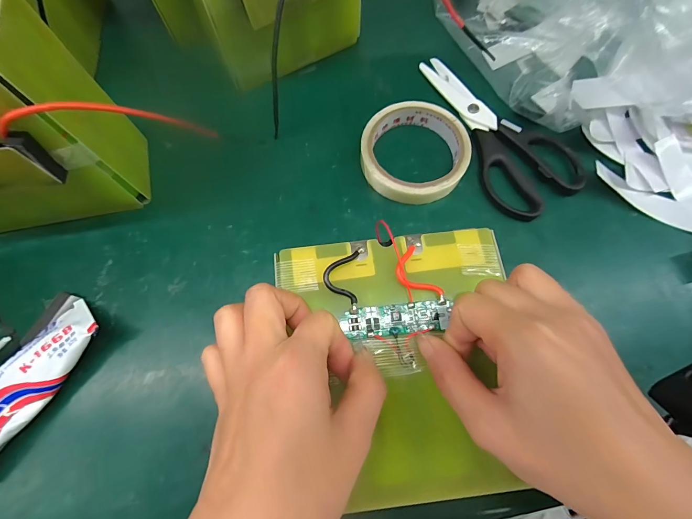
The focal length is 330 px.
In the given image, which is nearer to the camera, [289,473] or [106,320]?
[289,473]

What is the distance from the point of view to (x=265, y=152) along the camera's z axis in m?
0.315

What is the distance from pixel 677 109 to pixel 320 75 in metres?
0.336

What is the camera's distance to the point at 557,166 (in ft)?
0.986

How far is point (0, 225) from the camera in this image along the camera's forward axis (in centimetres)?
28.0

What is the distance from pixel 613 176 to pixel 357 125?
22.9 centimetres

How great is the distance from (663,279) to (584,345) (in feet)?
0.744

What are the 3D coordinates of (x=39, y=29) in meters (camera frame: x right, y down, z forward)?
(-0.187, -0.140, 0.203)

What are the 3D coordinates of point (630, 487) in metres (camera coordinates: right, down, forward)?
(0.100, 0.080, 0.117)

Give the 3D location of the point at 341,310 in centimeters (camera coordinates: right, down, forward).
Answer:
(-0.3, 3.0, 19.5)

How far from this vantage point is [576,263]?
291 millimetres

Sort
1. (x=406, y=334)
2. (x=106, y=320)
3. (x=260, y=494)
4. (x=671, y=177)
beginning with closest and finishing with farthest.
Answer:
(x=260, y=494)
(x=406, y=334)
(x=106, y=320)
(x=671, y=177)

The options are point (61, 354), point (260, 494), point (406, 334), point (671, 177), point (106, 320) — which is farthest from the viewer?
point (671, 177)

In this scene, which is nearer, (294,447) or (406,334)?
(294,447)

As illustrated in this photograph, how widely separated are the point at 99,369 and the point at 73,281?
0.078m

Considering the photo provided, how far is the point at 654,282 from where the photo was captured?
0.280 metres

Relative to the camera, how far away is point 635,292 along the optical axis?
28.2 centimetres

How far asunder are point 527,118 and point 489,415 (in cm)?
28.4

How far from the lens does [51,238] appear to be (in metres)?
0.292

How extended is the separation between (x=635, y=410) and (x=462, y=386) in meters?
0.062

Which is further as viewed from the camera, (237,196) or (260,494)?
(237,196)

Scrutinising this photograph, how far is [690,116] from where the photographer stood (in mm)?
303

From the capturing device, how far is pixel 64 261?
285 millimetres
